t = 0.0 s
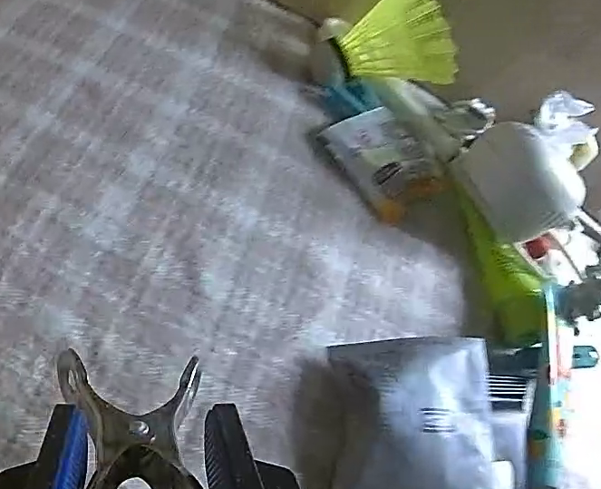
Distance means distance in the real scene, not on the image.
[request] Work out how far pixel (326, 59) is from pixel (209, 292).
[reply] That's roughly 15.3 cm.
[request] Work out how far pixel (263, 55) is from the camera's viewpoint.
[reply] Roughly 29.4 cm.
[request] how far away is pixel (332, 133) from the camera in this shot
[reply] Close to 27.3 cm.
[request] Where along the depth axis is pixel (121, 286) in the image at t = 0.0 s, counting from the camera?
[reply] It's about 19.1 cm away.
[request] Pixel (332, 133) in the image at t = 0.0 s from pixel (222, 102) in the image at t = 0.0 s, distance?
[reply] My estimate is 5.6 cm.
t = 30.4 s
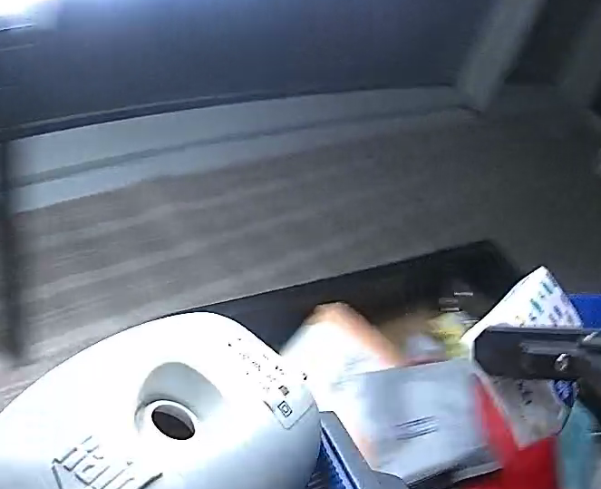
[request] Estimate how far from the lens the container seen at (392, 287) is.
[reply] It's about 41.4 cm away.
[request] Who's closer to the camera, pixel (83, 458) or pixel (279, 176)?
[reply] That would be pixel (83, 458).
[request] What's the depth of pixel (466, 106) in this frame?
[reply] Estimated at 90.5 cm.
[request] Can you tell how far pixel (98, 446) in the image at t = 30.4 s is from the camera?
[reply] Estimated at 8.1 cm.
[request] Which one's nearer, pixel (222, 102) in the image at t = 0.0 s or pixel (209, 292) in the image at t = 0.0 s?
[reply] pixel (209, 292) in the image at t = 0.0 s
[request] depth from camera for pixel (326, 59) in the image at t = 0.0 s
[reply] It's 29.2 cm away.
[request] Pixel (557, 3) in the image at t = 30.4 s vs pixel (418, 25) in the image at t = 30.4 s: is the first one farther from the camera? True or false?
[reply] true
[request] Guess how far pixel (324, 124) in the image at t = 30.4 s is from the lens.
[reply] Looks like 62.6 cm.
